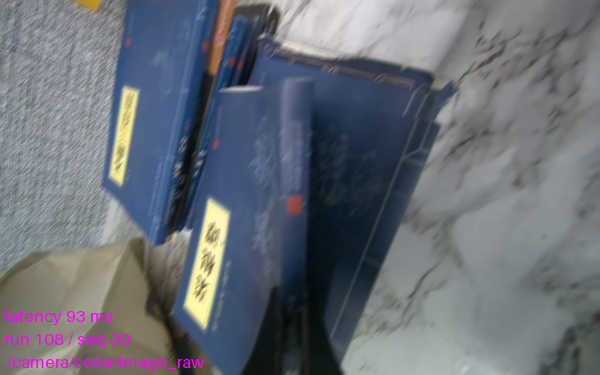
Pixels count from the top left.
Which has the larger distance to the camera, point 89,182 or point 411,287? point 89,182
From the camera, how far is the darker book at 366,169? ~4.5 inches
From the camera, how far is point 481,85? ~4.4 inches
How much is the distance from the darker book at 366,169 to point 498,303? ~3.4 inches
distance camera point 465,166 ~4.4 inches
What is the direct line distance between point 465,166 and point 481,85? ~1.6 inches
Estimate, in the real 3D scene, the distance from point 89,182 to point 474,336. ~28.3 inches
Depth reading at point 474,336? ~4.1 inches
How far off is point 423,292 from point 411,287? ~0.2 inches
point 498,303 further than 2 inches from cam yes
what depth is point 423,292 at ~4.7 inches
